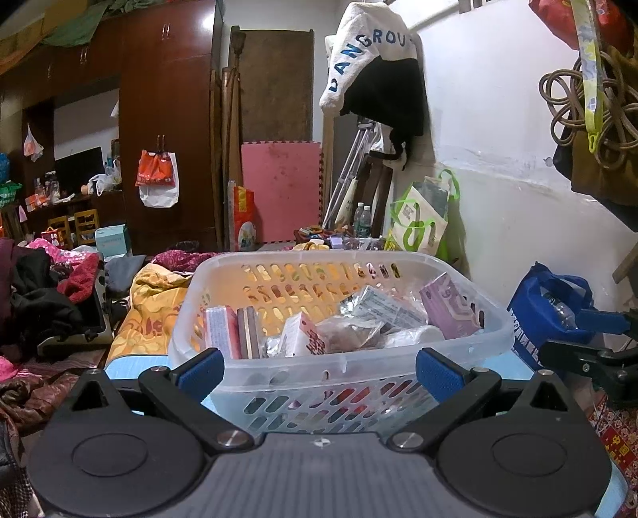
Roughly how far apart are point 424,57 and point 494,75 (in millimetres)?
485

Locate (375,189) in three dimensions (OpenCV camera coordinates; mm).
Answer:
(314, -532, 1598)

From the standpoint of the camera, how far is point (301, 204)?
105.67 inches

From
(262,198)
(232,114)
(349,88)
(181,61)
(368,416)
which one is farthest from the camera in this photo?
(262,198)

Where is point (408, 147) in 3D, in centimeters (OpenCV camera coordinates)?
(42.6, -65.1, 126.6)

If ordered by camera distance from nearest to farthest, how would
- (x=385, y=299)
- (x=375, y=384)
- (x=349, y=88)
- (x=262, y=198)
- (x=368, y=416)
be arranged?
(x=375, y=384) < (x=368, y=416) < (x=385, y=299) < (x=349, y=88) < (x=262, y=198)

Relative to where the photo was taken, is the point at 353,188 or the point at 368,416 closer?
the point at 368,416

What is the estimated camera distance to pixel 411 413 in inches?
9.87

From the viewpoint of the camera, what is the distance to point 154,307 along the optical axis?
911 millimetres

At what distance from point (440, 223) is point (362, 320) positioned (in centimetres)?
75.6

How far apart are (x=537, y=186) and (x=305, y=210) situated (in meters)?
2.242

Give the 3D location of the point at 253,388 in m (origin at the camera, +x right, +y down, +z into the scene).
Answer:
(-0.040, 0.063, 0.169)

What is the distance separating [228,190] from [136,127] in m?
0.964

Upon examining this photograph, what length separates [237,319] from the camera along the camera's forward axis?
0.240m

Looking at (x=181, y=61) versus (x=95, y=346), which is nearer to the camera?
(x=95, y=346)

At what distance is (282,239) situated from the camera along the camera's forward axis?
2.767 metres

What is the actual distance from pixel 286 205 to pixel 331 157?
623 mm

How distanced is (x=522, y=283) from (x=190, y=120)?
7.396 ft

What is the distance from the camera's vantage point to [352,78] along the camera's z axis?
92.1 centimetres

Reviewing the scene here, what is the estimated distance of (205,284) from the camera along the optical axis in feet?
0.893

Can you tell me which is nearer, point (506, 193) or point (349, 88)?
point (506, 193)

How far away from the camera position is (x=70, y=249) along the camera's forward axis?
1853mm

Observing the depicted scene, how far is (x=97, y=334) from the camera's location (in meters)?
0.721
